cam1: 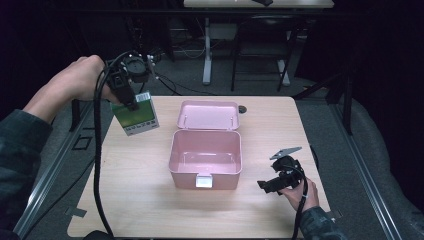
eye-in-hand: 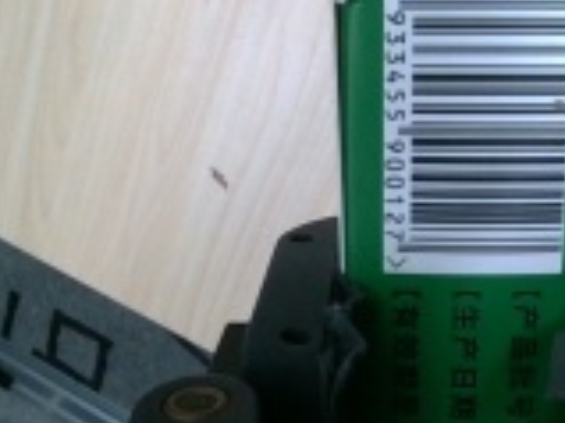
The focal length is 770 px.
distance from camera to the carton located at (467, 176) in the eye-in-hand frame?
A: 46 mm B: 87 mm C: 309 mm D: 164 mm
B
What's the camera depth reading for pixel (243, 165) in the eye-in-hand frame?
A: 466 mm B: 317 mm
A
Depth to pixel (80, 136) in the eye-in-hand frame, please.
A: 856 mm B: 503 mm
B
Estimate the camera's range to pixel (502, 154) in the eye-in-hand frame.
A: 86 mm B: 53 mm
A
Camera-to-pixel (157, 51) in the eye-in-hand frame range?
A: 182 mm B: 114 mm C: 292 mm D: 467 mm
D
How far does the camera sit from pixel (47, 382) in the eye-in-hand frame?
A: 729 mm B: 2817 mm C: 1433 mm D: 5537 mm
C
